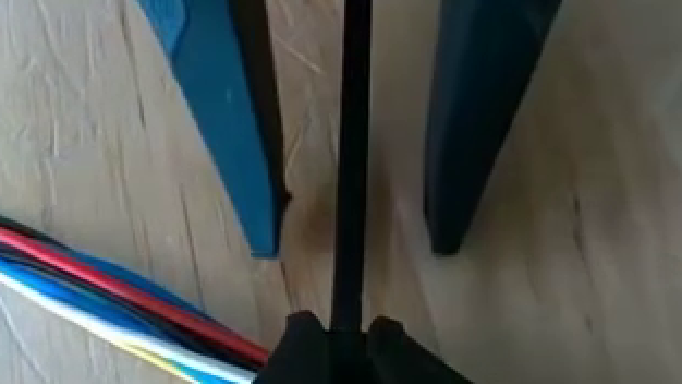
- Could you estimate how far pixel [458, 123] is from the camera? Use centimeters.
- 10.1 cm.
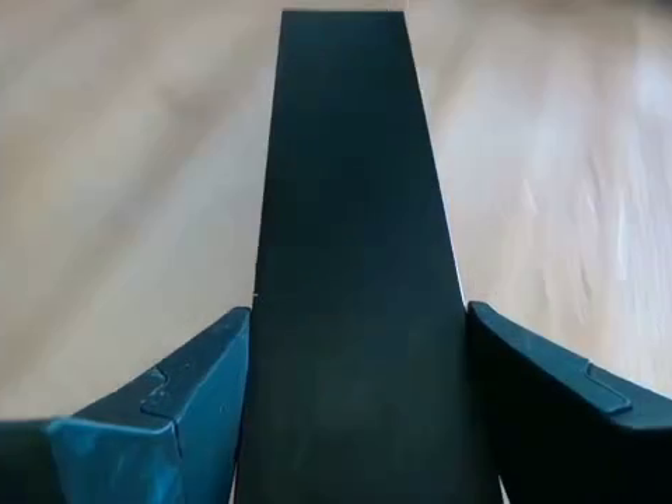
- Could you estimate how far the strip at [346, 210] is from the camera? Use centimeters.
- 11.7 cm.
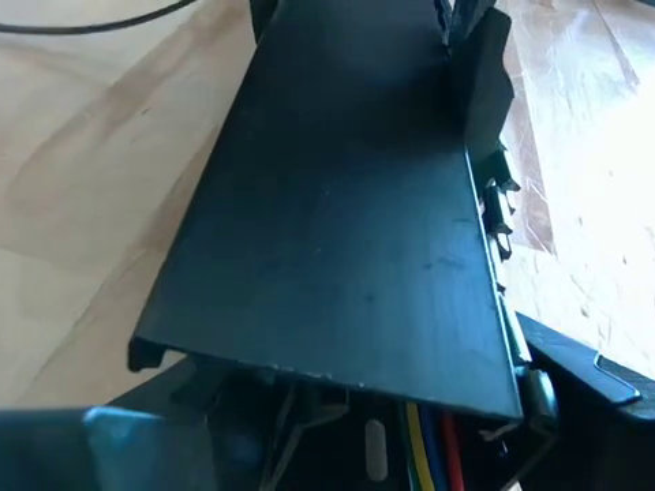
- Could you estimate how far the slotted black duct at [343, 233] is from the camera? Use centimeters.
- 7.9 cm.
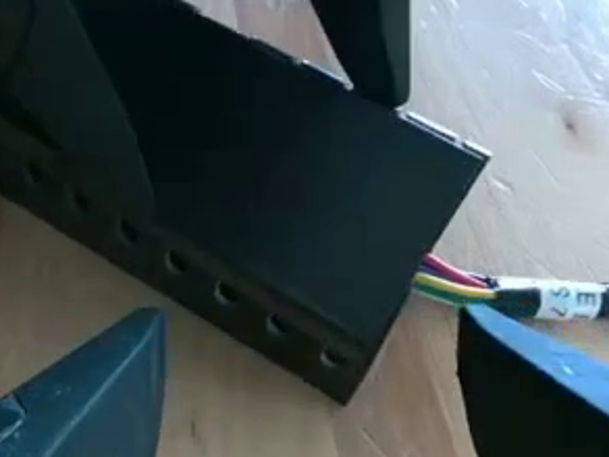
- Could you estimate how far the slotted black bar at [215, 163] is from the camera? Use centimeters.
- 14.1 cm.
